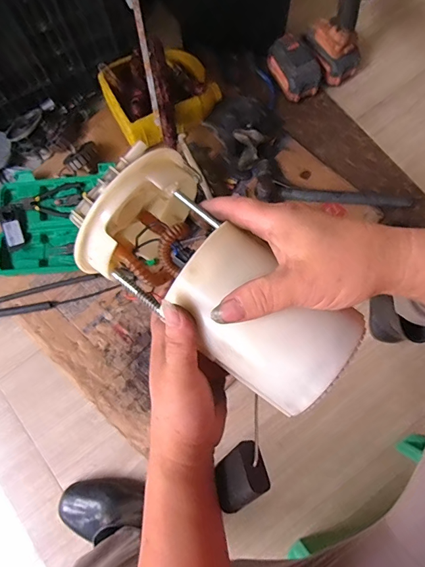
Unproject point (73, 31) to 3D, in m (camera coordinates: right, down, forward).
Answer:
(-0.277, -0.502, 0.792)

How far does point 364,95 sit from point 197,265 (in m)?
0.852

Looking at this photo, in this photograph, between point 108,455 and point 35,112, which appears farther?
point 35,112

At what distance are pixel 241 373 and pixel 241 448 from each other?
0.059m

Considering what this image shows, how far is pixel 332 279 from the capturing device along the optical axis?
0.780 feet

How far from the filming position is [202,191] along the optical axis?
815 millimetres

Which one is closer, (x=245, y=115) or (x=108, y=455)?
(x=108, y=455)

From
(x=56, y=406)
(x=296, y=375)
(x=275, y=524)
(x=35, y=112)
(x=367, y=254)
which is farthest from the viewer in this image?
(x=35, y=112)

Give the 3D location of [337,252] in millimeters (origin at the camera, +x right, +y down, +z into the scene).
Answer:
(75, -19, 240)

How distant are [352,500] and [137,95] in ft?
2.941

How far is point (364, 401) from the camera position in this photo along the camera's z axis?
78.5cm

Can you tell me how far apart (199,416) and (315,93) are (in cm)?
87.3

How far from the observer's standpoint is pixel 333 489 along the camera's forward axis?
736 millimetres

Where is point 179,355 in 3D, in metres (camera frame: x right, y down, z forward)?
(-0.023, 0.049, 0.271)

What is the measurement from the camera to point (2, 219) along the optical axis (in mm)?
835

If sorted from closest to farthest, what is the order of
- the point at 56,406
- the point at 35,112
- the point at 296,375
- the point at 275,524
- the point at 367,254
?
the point at 367,254 → the point at 296,375 → the point at 275,524 → the point at 56,406 → the point at 35,112

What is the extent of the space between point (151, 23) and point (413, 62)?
652 mm

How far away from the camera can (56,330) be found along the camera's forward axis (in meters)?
0.814

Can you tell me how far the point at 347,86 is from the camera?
0.931 meters

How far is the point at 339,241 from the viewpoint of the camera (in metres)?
0.243

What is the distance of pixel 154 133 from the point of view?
83.4 cm

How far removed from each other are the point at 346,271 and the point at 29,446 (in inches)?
30.02

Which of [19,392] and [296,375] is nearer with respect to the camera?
[296,375]
